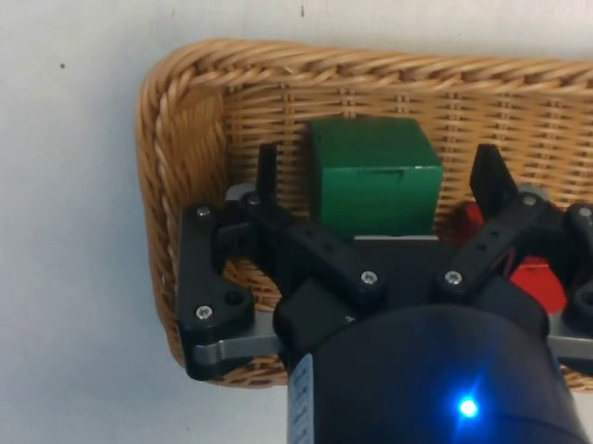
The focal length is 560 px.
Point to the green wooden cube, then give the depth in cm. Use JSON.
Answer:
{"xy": [374, 175], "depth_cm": 21.7}

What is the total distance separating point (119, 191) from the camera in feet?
1.002

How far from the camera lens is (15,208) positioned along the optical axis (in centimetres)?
30.9

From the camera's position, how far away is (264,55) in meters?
0.198

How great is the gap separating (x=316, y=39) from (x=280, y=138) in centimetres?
4.8

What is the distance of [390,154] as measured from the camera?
0.744ft

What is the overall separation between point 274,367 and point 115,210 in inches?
4.89

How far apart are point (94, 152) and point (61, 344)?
0.148 m

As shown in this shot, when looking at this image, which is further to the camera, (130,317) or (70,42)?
(130,317)

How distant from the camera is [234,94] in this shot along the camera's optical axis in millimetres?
260

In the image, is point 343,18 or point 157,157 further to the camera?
point 343,18

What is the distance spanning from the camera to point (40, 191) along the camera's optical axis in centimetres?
30.4

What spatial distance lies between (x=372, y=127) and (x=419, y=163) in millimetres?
42

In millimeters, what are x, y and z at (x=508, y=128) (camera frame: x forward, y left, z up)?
(281, -104, 52)

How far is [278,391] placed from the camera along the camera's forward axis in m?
0.408

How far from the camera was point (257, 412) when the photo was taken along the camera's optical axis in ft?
1.381

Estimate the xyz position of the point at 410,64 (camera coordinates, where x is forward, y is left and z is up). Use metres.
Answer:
(0.204, -0.040, 0.061)

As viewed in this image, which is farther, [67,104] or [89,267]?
[89,267]
